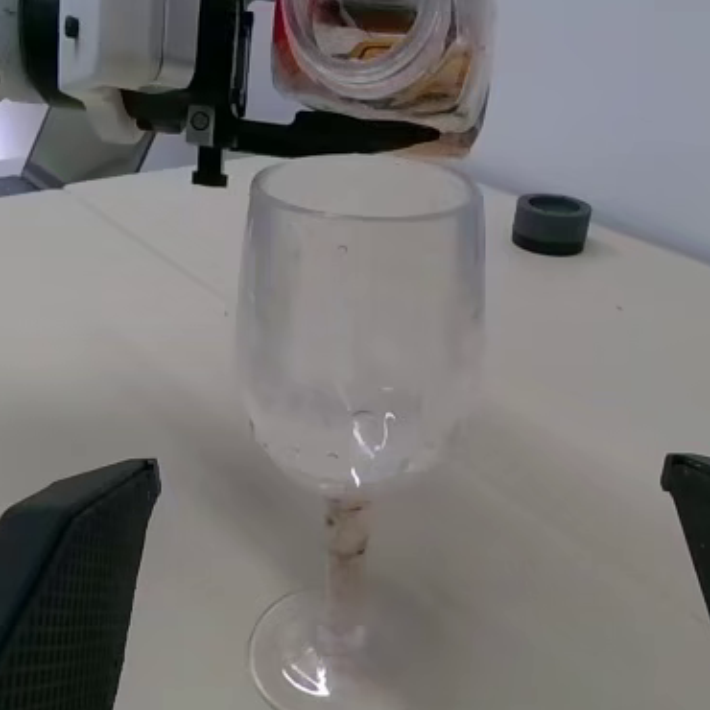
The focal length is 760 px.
- the cap span across (cm): 6.4
- estimated depth of the cap (cm): 66.7
